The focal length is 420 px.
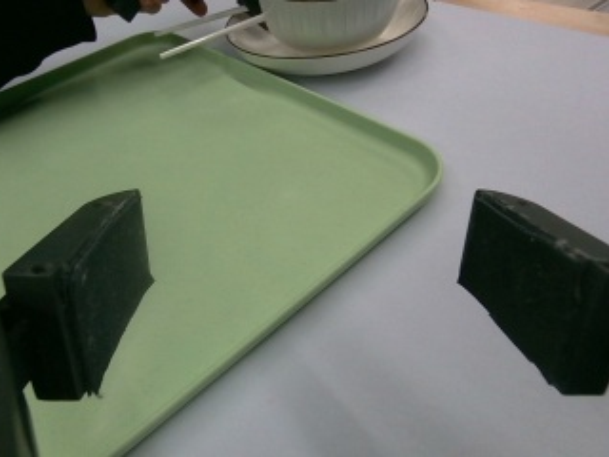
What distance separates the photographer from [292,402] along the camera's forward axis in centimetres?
17.0

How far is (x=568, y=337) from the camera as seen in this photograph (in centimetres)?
7.6

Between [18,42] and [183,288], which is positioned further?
[18,42]

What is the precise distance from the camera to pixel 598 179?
0.239 meters

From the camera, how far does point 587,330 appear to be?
0.074m

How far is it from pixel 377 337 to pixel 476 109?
0.198 metres

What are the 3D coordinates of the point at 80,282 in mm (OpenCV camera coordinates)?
(-39, 9, 69)

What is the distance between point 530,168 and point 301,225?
140mm

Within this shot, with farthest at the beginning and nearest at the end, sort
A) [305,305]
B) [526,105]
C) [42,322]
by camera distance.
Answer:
[526,105] > [305,305] > [42,322]

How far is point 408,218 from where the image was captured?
0.234 meters

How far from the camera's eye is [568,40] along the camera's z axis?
1.171ft

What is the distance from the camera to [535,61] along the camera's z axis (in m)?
0.338

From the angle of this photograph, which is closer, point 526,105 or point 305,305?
point 305,305

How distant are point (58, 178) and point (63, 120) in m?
0.086

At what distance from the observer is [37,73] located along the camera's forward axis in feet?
1.418

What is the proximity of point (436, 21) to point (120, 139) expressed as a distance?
1.053 feet

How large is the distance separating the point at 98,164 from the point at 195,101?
0.098 meters

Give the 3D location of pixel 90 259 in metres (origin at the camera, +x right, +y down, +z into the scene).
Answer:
(-0.039, 0.006, 0.073)

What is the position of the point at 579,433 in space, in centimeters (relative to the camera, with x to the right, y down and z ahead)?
(9.8, 7.3, 15.2)

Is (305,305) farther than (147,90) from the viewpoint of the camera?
No

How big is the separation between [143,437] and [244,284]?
0.081m

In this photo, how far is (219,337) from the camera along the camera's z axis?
0.192 meters

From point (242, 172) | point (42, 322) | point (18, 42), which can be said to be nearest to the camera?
point (42, 322)
